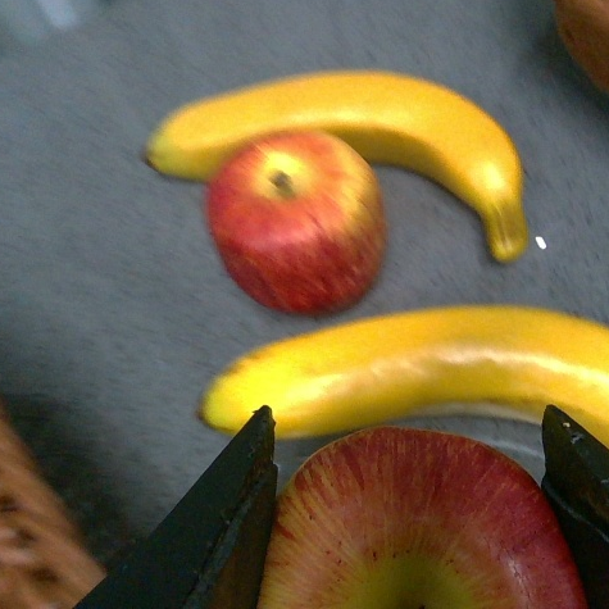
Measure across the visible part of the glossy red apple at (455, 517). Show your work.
True size ≈ 4.6 cm
Endpoints: (276, 517), (554, 517)
Apparent size = 554 - 276 = 278 px
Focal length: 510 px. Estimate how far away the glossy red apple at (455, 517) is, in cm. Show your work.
Depth = focal length × true size / apparent size = 510 × 4.6 / 278 = 8.4 cm
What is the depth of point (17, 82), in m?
0.34
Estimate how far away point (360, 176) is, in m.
0.18
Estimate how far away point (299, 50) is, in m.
0.32
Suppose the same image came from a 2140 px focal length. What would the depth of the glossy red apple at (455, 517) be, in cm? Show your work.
Depth = focal length × true size / apparent size = 2140 × 4.6 / 278 = 35.4 cm
